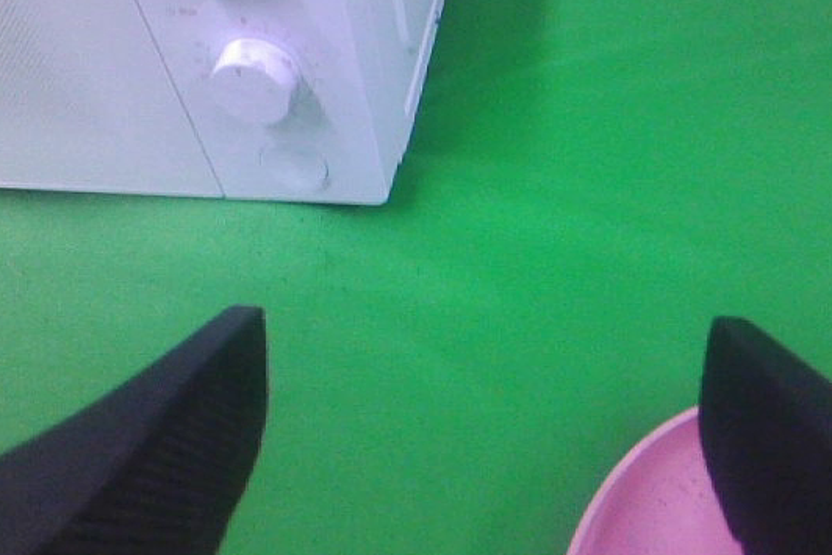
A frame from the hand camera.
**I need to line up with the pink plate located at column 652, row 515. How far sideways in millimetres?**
66 to the right

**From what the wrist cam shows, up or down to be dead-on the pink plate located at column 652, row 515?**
down

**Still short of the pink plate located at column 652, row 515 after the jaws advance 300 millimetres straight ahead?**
Nope

